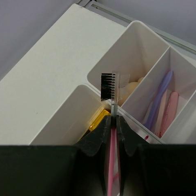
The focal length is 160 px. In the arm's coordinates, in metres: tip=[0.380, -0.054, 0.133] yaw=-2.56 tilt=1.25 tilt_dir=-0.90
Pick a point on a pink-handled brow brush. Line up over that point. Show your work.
Pink-handled brow brush: at (113, 87)
Going straight down, the gripper lands at: (113, 119)
Error right in the picture ≈ 0.008 m
Error up in the picture ≈ 0.020 m
Picture right, in the arm's axes = (cos(yaw), sin(yaw)) = (cos(-2.56), sin(-2.56)) = (-0.836, -0.549)
Picture up, in the arm's axes = (-sin(yaw), cos(yaw)) = (0.549, -0.836)
Move = error right · picture right + error up · picture up = 0.008 · (-0.836, -0.549) + 0.020 · (0.549, -0.836) = (0.004, -0.021) m
Target = tip + move = (0.380, -0.054) + (0.004, -0.021) = (0.384, -0.075) m
Distance to move = √(0.004² + (-0.021)²) = 0.021 m
Lined up already (within 0.02 m)? 0.021 ≥ 0.02, so no
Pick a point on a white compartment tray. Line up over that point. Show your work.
White compartment tray: at (106, 53)
Going straight down, the gripper lands at: (113, 119)
Error right in the picture ≈ -0.007 m
Error up in the picture ≈ 0.077 m
Picture right, in the arm's axes = (cos(yaw), sin(yaw)) = (cos(-2.56), sin(-2.56)) = (-0.836, -0.549)
Picture up, in the arm's axes = (-sin(yaw), cos(yaw)) = (0.549, -0.836)
Move = error right · picture right + error up · picture up = -0.007 · (-0.836, -0.549) + 0.077 · (0.549, -0.836) = (0.048, -0.061) m
Target = tip + move = (0.380, -0.054) + (0.048, -0.061) = (0.428, -0.115) m
Distance to move = √(0.048² + (-0.061)²) = 0.078 m
Lined up already (within 0.02 m)? 0.078 ≥ 0.02, so no
